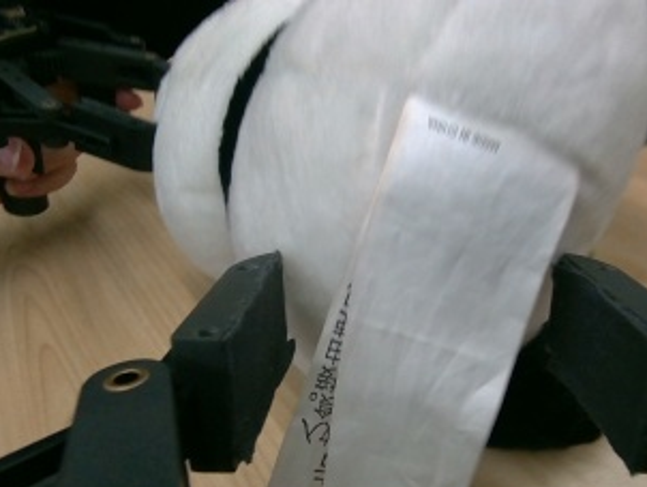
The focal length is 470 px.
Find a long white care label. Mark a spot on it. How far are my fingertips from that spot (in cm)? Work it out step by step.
Where the fingertips would meet: at (416, 293), depth ≈ 11.2 cm
Long white care label: at (468, 215), depth ≈ 9.8 cm
Forward = object depth − fingertip depth = 9.8 − 11.2 = -1.4 cm
Right of the fingertips ≈ 1.0 cm
Down from the fingertips ≈ -1.7 cm
Distance = √(forward² + right² + down²) = √((-1.4)² + 1.0² + (-1.7)²) = 2.4 cm
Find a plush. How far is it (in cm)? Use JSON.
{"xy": [596, 74], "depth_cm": 9.5}
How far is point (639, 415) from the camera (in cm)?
7.0
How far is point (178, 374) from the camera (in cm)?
6.9
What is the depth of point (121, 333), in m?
0.244
